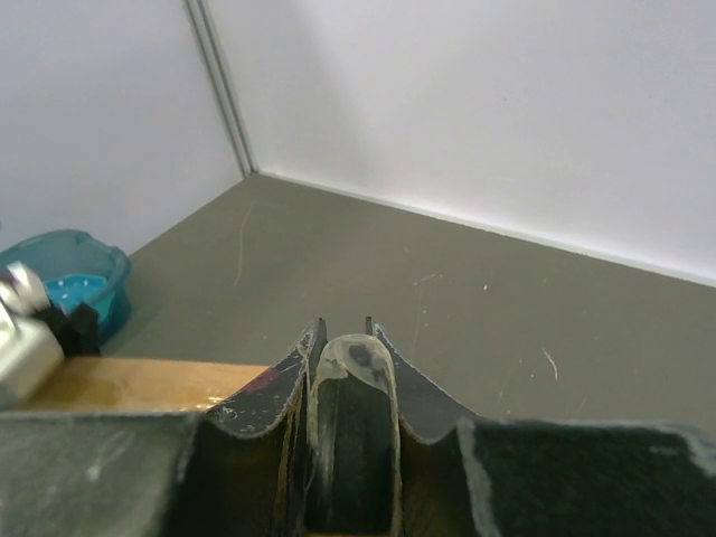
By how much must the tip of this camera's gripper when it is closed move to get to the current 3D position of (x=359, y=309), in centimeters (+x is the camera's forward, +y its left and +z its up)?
(43.2, -0.6, -2.9)

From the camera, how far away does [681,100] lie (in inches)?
18.60

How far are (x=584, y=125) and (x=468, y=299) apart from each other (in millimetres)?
260

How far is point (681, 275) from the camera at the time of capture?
21.77 inches

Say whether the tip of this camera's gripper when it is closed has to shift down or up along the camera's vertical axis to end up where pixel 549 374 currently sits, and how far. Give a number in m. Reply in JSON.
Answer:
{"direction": "down", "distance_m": 0.089}

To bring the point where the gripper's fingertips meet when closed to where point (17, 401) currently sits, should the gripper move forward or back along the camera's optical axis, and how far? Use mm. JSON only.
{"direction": "forward", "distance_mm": 89}

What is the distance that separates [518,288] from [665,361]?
178 millimetres

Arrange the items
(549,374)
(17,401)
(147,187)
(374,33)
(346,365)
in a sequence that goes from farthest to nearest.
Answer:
(147,187)
(374,33)
(549,374)
(17,401)
(346,365)

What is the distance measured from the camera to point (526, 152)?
604mm

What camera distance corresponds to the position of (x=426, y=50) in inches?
23.62

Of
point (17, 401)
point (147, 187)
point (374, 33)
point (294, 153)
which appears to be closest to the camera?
point (17, 401)

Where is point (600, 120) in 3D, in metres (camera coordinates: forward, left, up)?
(0.529, -0.295, 0.185)

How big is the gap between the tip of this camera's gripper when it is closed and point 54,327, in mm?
206

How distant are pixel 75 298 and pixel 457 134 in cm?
62.5

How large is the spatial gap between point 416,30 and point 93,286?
60.1cm

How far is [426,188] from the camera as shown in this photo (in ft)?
2.42

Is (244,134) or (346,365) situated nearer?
(346,365)

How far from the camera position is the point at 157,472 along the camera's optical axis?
3.1 cm

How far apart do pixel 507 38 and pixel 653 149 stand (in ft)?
0.72

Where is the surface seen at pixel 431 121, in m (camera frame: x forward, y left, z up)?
(0.660, -0.111, 0.228)

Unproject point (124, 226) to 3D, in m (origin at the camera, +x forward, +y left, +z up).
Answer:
(0.786, 0.421, 0.082)

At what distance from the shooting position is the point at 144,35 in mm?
723

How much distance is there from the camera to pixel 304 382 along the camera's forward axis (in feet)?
0.33

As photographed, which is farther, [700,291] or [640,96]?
[700,291]

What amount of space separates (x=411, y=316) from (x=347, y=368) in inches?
18.04

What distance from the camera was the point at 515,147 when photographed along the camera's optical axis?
1.996 feet

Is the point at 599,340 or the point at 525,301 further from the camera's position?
the point at 525,301
